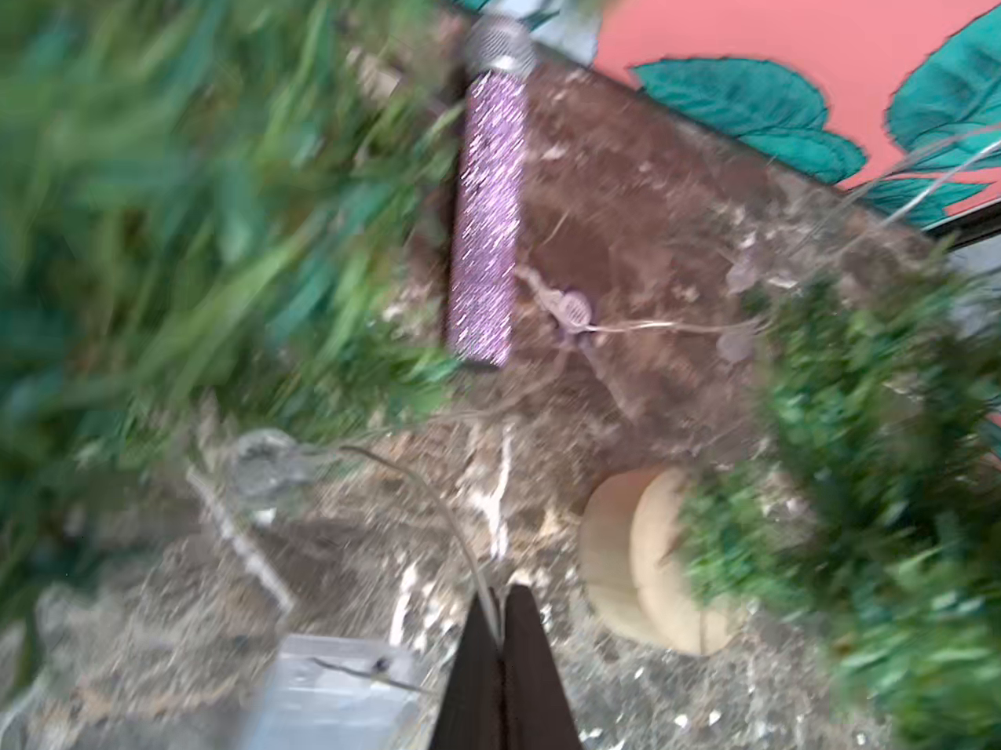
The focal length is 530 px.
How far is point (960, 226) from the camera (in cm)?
71.5
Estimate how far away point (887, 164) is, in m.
0.627
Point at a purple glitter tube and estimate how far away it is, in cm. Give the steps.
Location: (502, 52)
Edge pixels: (477, 364), (504, 16)
Span in pixels = √((504 − 477)² + (364 − 16)²) = 349 px
Physical span ≈ 22.9 cm
Distance from the camera = focal length × physical span / span in pixels = 530 × 22.9 / 349 = 34.8 cm
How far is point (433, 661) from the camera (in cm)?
27.2
